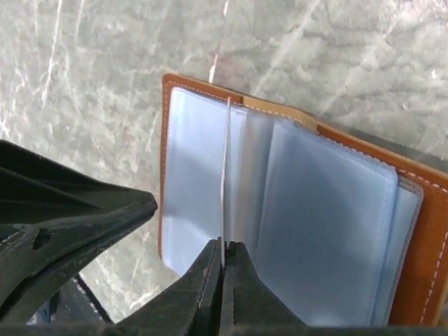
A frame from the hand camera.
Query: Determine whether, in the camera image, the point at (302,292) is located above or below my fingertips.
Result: below
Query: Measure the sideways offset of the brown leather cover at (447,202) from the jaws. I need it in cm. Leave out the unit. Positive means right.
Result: 6.2
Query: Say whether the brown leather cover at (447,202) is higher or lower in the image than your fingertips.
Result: higher
